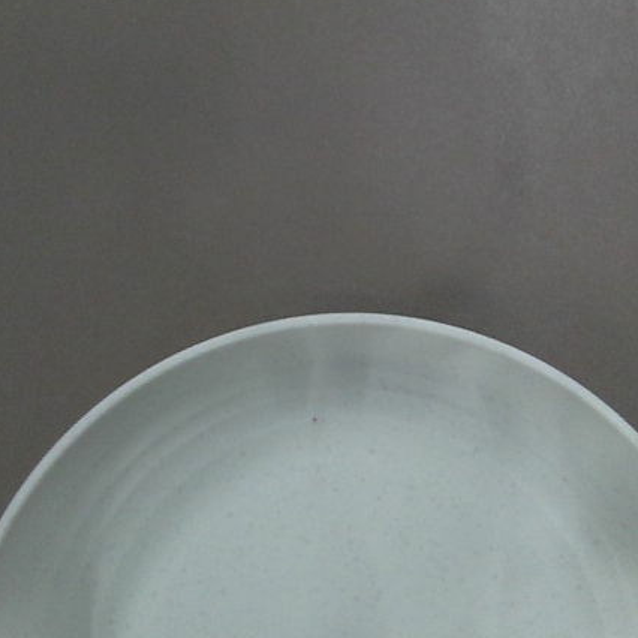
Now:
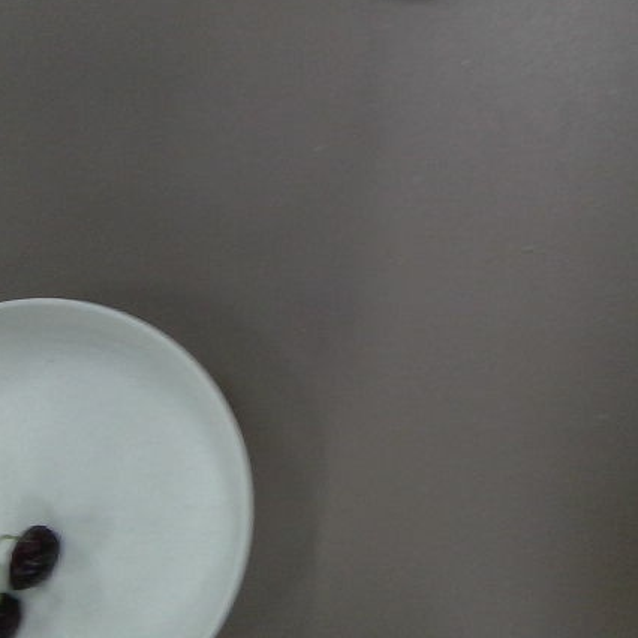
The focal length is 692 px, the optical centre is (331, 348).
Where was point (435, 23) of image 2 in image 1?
out of view
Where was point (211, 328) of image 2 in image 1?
[565, 341]
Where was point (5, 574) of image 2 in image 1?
out of view
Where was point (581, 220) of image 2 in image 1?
out of view
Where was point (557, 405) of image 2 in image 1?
out of view
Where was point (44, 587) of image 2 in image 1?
out of view
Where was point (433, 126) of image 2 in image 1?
out of view
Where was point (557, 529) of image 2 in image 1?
out of view
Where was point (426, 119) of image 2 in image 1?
out of view
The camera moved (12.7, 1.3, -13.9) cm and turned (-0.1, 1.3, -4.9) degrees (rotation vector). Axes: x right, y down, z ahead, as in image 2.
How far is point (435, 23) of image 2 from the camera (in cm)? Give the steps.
Match in image 1: out of view, so can't triangulate
Depth ≈ 37.0 cm
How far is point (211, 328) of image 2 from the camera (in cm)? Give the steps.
Match in image 1: (565, 341)
Lens distortion: small
Corrected for the turn = (565, 341) rotated by (0.1, -1.3, 4.9) degrees = (547, 359)
Disparity in x = 547 − 211 = 336 px
Pixels from centre = 547 − 331 = 216 px
Depth = (focal length × move right − pixels from centre × move ahead) / disparity = (692 × 12.7 − 216 × (-13.9)) / 336 = (8788.4 − (-3002.4)) / 336 = 11790.8 / 336 = 35.1 cm
